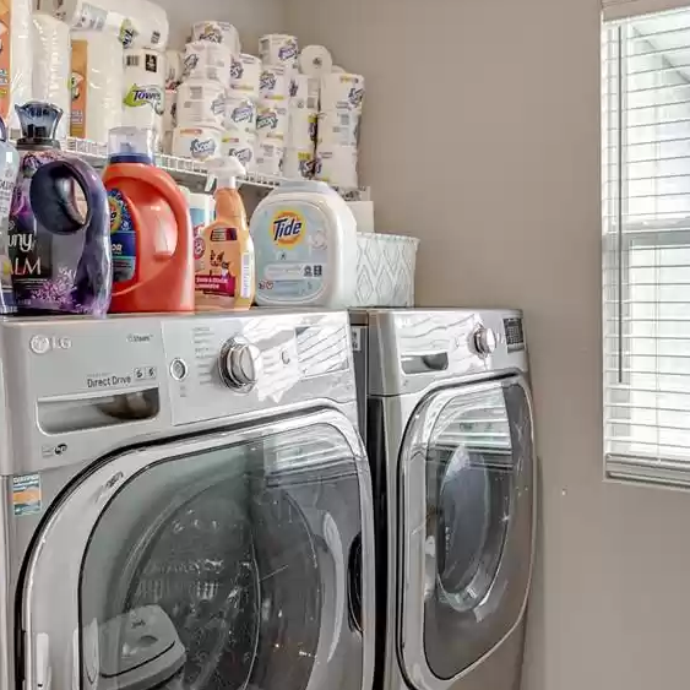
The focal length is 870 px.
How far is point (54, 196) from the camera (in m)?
1.301
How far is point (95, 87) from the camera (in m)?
1.922
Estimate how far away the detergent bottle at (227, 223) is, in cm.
177.1
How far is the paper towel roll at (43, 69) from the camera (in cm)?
182.5
